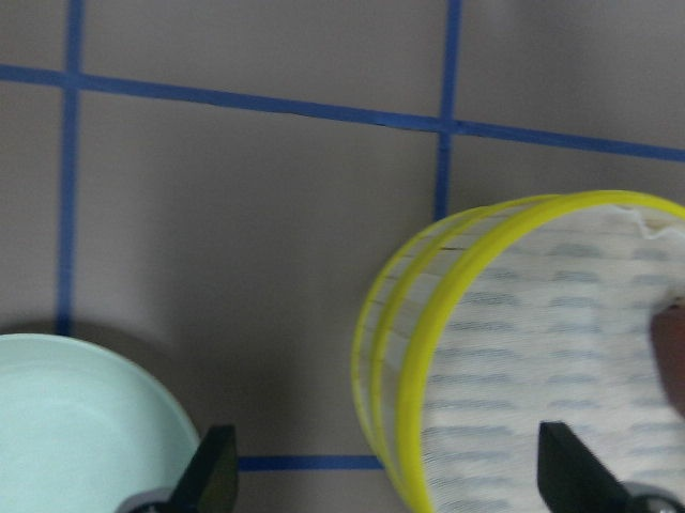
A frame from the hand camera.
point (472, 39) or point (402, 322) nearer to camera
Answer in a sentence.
For point (472, 39) versus point (402, 322), closer to the camera is point (402, 322).
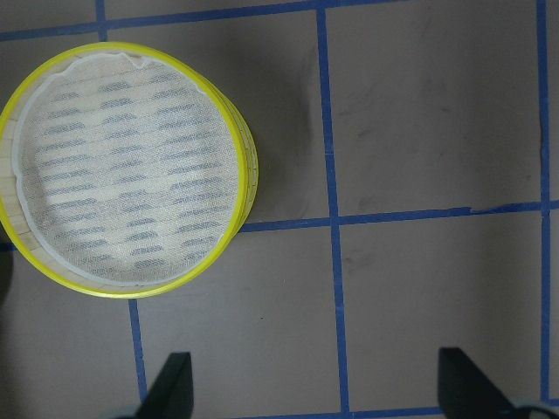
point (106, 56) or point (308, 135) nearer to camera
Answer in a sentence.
For point (106, 56) versus point (308, 135), closer to the camera is point (106, 56).
